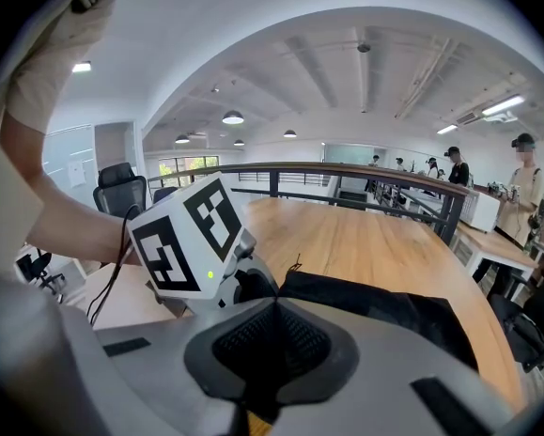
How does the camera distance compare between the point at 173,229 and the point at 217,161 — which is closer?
the point at 173,229

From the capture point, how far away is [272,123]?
5.804m

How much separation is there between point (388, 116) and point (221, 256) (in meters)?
6.774

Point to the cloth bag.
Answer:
(382, 305)

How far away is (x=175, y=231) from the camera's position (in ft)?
0.234

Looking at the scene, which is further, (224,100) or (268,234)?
(224,100)

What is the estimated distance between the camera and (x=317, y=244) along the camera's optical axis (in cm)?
39.2

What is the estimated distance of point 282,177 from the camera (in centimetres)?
698.3

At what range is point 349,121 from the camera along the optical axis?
177.66 inches

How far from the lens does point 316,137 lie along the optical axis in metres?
5.442

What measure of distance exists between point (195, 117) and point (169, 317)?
6532 millimetres

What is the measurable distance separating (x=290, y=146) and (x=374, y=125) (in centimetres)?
358.5

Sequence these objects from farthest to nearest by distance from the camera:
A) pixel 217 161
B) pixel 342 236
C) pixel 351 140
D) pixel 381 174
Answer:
pixel 217 161 → pixel 351 140 → pixel 381 174 → pixel 342 236

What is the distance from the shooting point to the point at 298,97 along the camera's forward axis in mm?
3940

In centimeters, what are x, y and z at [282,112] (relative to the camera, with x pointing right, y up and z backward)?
(38.0, 431.3, -506.7)

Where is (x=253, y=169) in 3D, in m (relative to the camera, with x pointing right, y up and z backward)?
(-0.156, 0.398, -1.136)

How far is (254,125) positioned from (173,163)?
403.2 cm

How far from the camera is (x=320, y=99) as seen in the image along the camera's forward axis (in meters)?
3.955
